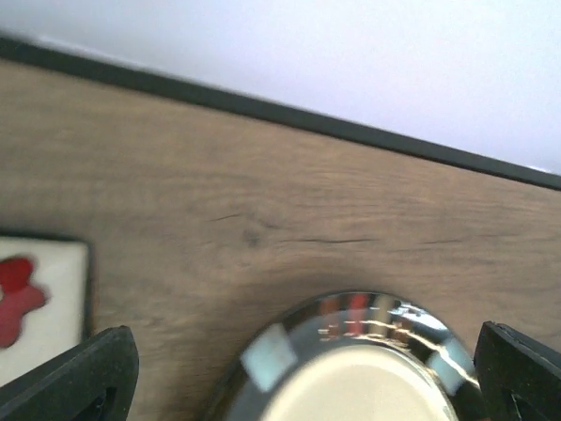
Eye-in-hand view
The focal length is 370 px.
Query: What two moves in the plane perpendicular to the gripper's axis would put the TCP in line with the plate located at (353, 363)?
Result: right by 2.9 centimetres; down by 10.5 centimetres
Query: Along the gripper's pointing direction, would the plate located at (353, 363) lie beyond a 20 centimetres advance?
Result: no
